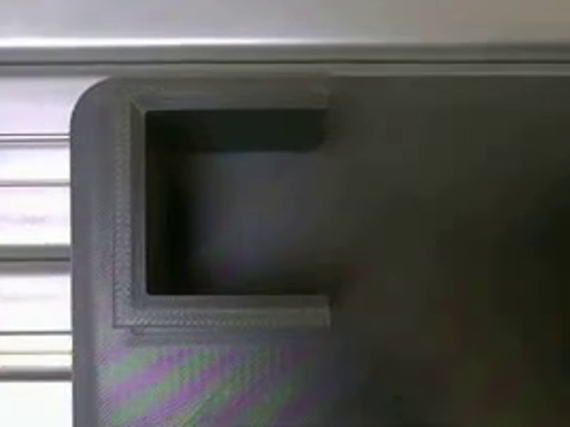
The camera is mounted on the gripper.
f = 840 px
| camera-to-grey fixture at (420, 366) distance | 16.3 cm |
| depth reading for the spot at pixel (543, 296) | 16.5 cm |
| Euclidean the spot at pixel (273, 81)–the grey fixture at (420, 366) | 6.4 cm |
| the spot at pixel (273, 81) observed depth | 17.2 cm |
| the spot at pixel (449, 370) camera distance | 16.3 cm |
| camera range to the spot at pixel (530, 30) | 17.5 cm |
